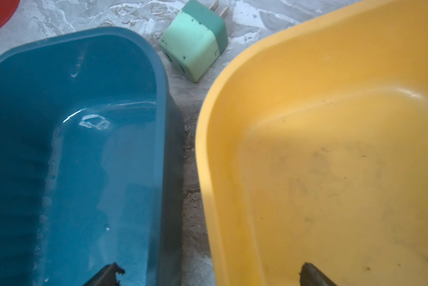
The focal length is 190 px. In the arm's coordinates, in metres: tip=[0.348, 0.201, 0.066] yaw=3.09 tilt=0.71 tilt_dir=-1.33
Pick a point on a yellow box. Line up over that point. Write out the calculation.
Yellow box: at (361, 175)
Going straight down, the gripper lands at: (214, 277)
Offset right in the picture ≈ 0.092 m
Offset up in the picture ≈ 0.052 m
Picture right, in the arm's axes = (cos(yaw), sin(yaw)) = (cos(3.09), sin(3.09)) = (-0.999, 0.052)
Picture up, in the arm's axes = (-sin(yaw), cos(yaw)) = (-0.052, -0.999)
Move = offset right × picture right + offset up × picture up = 0.092 × (-0.999, 0.052) + 0.052 × (-0.052, -0.999) = (-0.095, -0.047) m
Goal = tip + move = (0.348, 0.201) + (-0.095, -0.047) = (0.253, 0.154) m
Length of the move = √((-0.095)² + (-0.047)²) = 0.106 m
Lined up to begin with (within 0.02 m)? 0.106 ≥ 0.02, so no
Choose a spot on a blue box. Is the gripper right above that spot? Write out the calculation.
Blue box: at (65, 146)
Going straight down, the gripper lands at: (214, 277)
Offset right in the picture ≈ -0.169 m
Offset up in the picture ≈ 0.089 m
Picture right, in the arm's axes = (cos(yaw), sin(yaw)) = (cos(3.09), sin(3.09)) = (-0.999, 0.052)
Picture up, in the arm's axes = (-sin(yaw), cos(yaw)) = (-0.052, -0.999)
Move = offset right × picture right + offset up × picture up = -0.169 × (-0.999, 0.052) + 0.089 × (-0.052, -0.999) = (0.164, -0.098) m
Goal = tip + move = (0.348, 0.201) + (0.164, -0.098) = (0.512, 0.103) m
Length of the move = √(0.164² + (-0.098)²) = 0.191 m
Lined up (within 0.02 m)? 0.191 ≥ 0.02, so no
